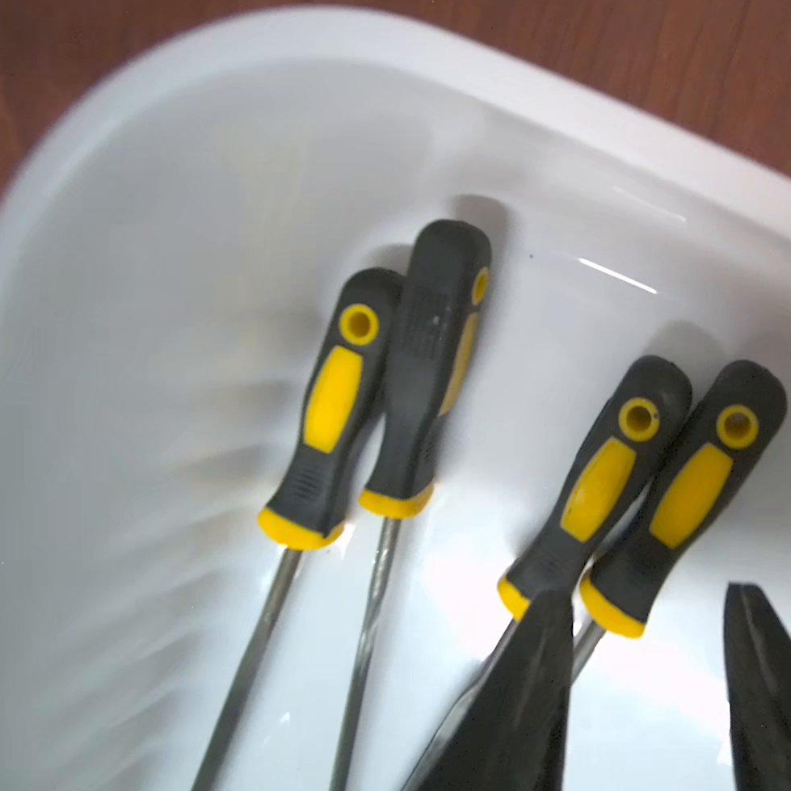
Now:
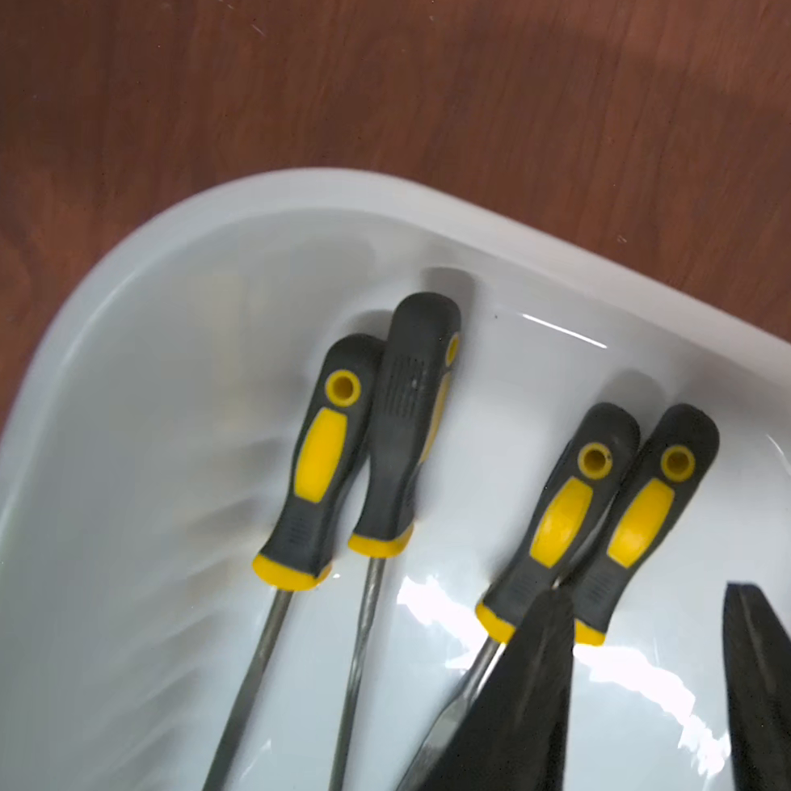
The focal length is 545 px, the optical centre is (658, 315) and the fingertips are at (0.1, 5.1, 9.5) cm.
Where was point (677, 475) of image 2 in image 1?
[736, 441]
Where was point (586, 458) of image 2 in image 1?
[629, 416]
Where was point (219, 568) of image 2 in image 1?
[221, 520]
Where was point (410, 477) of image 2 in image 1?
[429, 428]
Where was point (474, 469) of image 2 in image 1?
[504, 429]
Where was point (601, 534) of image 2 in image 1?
[644, 506]
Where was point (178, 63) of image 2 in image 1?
out of view
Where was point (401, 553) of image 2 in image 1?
[418, 515]
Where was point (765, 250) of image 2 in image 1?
out of view
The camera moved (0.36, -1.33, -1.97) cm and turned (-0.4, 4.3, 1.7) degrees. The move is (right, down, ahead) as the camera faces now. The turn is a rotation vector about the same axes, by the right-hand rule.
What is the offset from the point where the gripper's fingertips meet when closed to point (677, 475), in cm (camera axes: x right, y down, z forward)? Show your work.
Match in image 1: (736, 441)
Lens distortion: small, but non-square pixels can throw off triangulation
Depth ≈ 13.1 cm
Right of the camera ≈ 0.5 cm
Down from the camera ≈ 3.6 cm
Offset = (right, down, depth) − fingertips = (0.5, 3.6, 13.1) − (0.1, 5.1, 9.5) = (0.4, -1.5, 3.6) cm
Between the fingers? no
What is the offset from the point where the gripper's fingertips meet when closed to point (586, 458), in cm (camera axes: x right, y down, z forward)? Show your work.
Match in image 1: (629, 416)
Lens distortion: small, but non-square pixels can throw off triangulation
Depth ≈ 13.4 cm
Right of the camera ≈ -1.8 cm
Down from the camera ≈ 3.3 cm
Offset = (right, down, depth) − fingertips = (-1.8, 3.3, 13.4) − (0.1, 5.1, 9.5) = (-1.9, -1.8, 3.9) cm
Between the fingers? no
